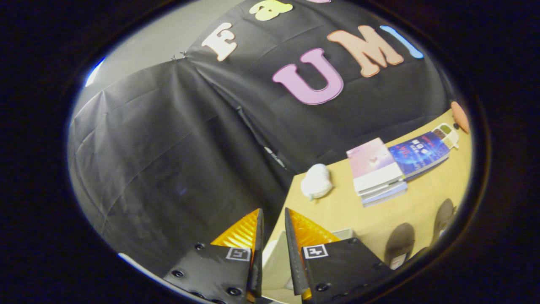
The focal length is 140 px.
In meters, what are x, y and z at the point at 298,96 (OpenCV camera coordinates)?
(0.132, -0.368, 0.651)

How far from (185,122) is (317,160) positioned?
816 mm

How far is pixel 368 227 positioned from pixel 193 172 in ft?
2.414

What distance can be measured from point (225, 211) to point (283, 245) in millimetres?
390

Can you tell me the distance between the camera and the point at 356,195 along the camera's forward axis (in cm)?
43.3

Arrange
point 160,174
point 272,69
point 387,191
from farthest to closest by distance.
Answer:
point 272,69 → point 160,174 → point 387,191

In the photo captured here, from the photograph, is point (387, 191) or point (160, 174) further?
point (160, 174)

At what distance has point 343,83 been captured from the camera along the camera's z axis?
1.680ft

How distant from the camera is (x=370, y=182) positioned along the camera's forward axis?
33.3 centimetres

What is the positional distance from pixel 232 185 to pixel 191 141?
1.075 feet

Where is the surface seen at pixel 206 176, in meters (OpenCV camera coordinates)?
(-0.315, 0.104, 0.593)

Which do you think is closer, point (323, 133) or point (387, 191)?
point (387, 191)

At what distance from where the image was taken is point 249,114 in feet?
2.630

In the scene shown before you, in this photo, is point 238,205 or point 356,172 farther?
point 238,205

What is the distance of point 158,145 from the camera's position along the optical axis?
0.503 metres

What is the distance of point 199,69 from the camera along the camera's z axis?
666 millimetres

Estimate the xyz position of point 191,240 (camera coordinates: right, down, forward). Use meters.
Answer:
(-0.377, 0.438, 0.440)

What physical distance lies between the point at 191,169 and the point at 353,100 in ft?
2.864

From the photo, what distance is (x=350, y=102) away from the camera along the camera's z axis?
563mm

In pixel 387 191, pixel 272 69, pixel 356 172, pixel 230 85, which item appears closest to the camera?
pixel 387 191

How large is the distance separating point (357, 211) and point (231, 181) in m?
0.565

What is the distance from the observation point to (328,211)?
1.522ft

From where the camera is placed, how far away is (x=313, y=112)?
683 mm
